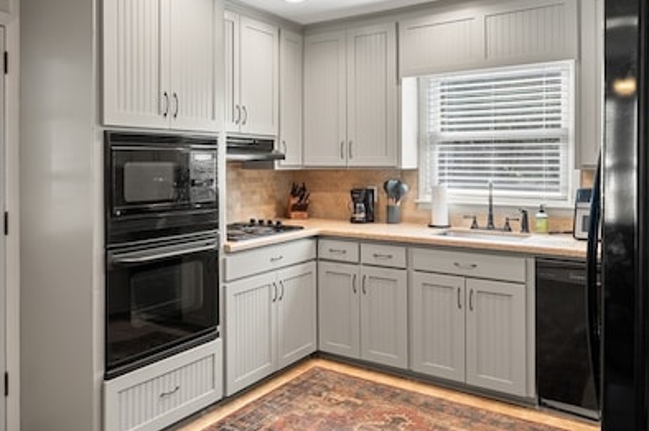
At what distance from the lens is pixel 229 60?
3553 millimetres

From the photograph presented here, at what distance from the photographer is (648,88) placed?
3.88 feet

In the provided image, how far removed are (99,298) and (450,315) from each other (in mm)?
2043

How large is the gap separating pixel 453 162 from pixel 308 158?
1.06m

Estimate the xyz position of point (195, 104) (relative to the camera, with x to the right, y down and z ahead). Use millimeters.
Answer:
(-692, -593, 2927)

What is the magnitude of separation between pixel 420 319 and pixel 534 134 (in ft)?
4.70

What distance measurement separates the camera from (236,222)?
4082 mm

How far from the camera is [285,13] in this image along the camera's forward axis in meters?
3.98

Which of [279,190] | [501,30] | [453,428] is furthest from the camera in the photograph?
[279,190]

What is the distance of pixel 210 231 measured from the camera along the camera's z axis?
10.1 feet

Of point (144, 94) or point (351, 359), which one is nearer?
point (144, 94)

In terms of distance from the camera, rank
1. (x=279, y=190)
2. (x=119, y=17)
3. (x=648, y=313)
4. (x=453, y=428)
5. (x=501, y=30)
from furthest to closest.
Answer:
(x=279, y=190)
(x=501, y=30)
(x=453, y=428)
(x=119, y=17)
(x=648, y=313)

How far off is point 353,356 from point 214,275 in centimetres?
124

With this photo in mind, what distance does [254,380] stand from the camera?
135 inches

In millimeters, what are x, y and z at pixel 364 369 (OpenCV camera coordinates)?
(250, 1008, 3862)

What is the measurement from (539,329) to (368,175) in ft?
5.57

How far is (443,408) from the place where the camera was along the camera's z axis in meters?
3.29

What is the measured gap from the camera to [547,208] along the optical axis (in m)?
3.83

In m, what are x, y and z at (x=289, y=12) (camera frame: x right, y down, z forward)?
(-0.26, -1.45, 3.94)

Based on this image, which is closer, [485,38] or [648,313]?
[648,313]

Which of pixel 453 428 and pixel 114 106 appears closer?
pixel 114 106

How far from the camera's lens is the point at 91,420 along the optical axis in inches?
96.8

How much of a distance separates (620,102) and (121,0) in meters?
2.10
